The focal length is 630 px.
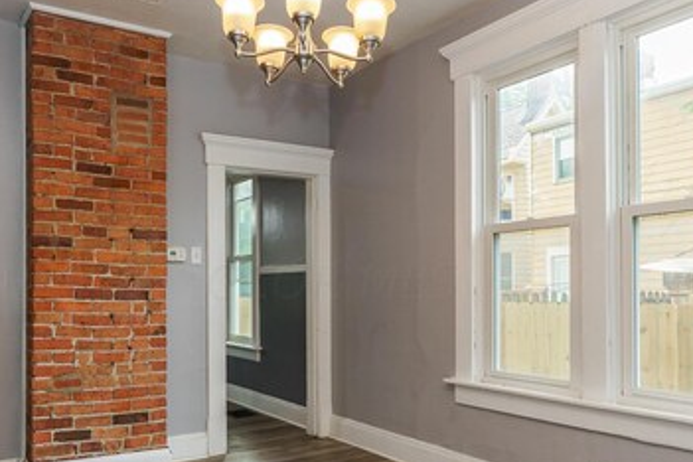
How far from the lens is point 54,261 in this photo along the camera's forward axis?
362 centimetres

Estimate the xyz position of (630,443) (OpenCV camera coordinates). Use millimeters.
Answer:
(1315, 987, 2887)

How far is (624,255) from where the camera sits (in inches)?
119

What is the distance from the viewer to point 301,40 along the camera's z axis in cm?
226

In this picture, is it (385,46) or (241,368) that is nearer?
(385,46)

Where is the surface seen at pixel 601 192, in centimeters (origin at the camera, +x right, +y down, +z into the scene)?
(122, -18, 309)

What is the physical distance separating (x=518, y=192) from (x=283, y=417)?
10.1 ft

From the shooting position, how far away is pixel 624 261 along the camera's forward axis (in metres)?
3.03

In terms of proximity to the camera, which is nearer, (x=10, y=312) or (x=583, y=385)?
(x=583, y=385)

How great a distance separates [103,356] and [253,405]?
2.57 m

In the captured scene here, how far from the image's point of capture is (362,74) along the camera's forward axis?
481 cm

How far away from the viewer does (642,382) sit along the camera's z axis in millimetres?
2947

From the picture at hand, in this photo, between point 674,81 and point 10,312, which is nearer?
point 674,81

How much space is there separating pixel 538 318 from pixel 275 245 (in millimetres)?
3093

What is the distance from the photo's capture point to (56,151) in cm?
369

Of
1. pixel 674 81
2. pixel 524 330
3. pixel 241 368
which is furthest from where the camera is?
pixel 241 368

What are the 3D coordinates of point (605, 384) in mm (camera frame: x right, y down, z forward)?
(1243, 742, 3021)

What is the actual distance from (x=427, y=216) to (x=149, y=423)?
7.25ft

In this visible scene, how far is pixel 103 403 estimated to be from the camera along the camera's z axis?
370 centimetres

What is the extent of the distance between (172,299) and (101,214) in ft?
2.74

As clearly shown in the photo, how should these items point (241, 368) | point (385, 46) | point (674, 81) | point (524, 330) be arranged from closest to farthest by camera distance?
point (674, 81) → point (524, 330) → point (385, 46) → point (241, 368)

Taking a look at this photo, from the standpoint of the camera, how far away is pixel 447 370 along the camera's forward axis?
3.94 metres

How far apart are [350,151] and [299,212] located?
1.05 meters
